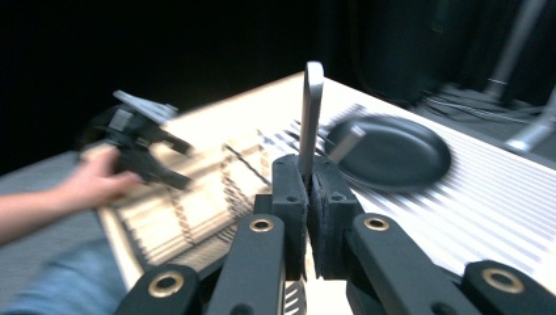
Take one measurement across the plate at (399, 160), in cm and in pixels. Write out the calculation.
Actual size ≈ 20.0 cm
Opposite edges: (325, 148), (450, 159)
Size in pixels = sqrt((450 - 325)^2 + (159 - 148)^2) = 125 px
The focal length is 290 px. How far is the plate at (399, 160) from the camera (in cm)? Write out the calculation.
Distance from the camera = focal length * actual size / size in pixels = 290 * 20.0 / 125 = 46.4 cm
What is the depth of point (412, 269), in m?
0.06
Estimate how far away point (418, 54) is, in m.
1.60
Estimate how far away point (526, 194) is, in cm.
41.5
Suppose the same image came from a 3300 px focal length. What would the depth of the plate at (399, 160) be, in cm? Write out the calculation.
Distance from the camera = focal length * actual size / size in pixels = 3300 * 20.0 / 125 = 528.0 cm
